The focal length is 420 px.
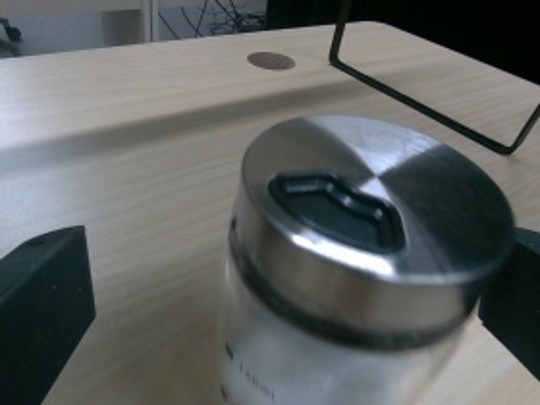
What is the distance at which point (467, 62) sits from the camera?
0.54 m

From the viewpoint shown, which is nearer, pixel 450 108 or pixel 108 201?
pixel 108 201

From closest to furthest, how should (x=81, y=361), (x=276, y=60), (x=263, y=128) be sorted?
1. (x=81, y=361)
2. (x=263, y=128)
3. (x=276, y=60)

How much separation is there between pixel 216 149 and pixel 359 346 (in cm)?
23.8

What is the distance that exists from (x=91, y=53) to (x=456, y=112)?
0.36 metres

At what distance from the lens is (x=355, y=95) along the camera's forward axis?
411 millimetres

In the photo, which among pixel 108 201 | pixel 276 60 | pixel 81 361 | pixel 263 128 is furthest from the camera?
pixel 276 60

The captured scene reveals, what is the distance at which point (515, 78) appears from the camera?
516 millimetres

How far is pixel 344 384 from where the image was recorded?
0.10m

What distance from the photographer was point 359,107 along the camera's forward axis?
39.3 cm

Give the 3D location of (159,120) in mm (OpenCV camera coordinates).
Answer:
(-86, -63, 320)

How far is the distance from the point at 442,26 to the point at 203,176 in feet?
4.16

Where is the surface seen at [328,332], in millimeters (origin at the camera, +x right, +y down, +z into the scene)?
(11, 24, 77)

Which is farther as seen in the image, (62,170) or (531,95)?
(531,95)

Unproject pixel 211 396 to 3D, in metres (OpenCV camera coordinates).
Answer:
(-0.024, 0.077, 0.164)

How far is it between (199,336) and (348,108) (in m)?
0.27

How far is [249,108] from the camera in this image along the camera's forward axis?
35.6 cm

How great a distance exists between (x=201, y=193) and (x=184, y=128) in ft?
0.26

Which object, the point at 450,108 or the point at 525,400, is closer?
the point at 525,400

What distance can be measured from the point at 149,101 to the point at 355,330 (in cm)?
30.9

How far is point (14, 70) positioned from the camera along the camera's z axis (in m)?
0.35

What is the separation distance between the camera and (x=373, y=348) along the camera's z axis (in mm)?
85

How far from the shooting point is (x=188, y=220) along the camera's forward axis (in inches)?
9.45
